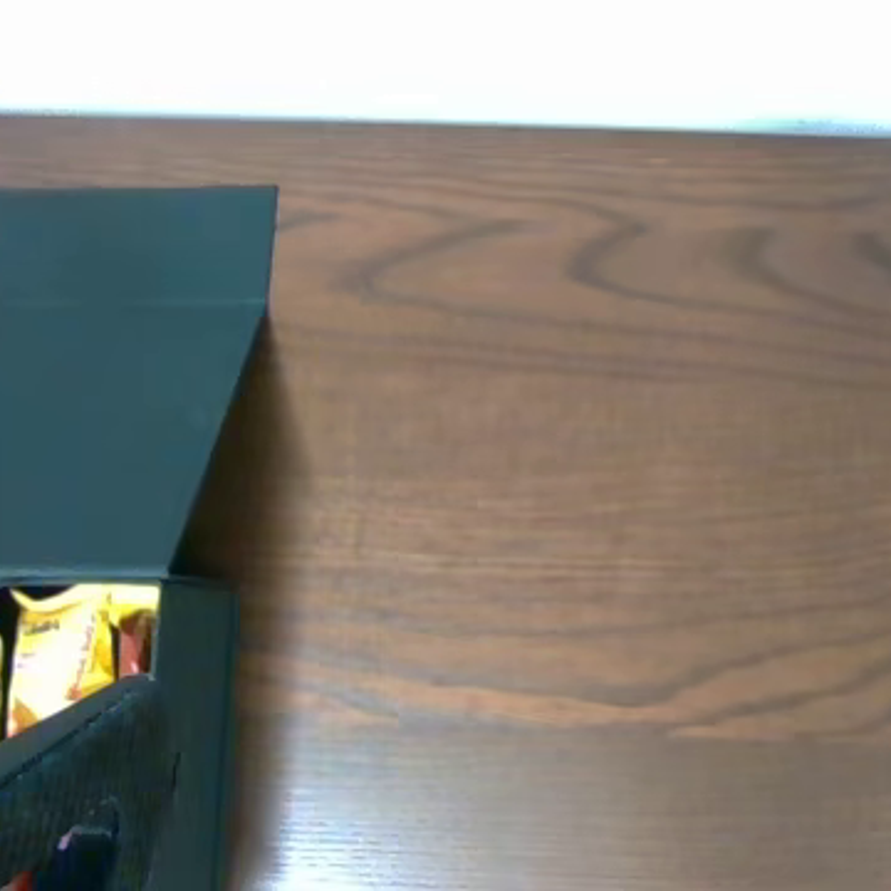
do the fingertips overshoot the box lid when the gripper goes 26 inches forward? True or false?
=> true
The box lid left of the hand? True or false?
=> true
